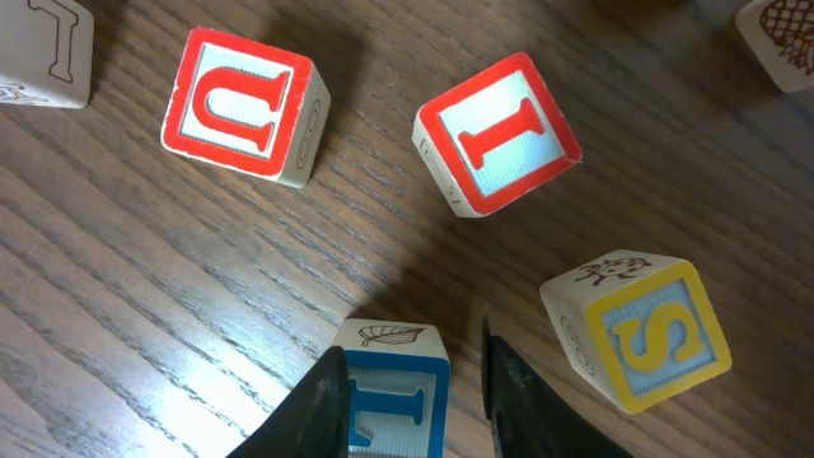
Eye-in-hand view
Rotate the picture so its left edge becomes the top. Is the white cube near x=46, y=26 now below or above the red-lettered cube near x=492, y=138?
A: below B: above
B
From the camera, which is not to the left of the other, the red-lettered cube near x=492, y=138 or the white cube near x=46, y=26?
A: the white cube B: the red-lettered cube
B
If a gradient fades the image to black at its bottom edge, which of the white cube near x=46, y=26 or the red-lettered cube near x=492, y=138 would be dimmed more?
A: the red-lettered cube B: the white cube
A
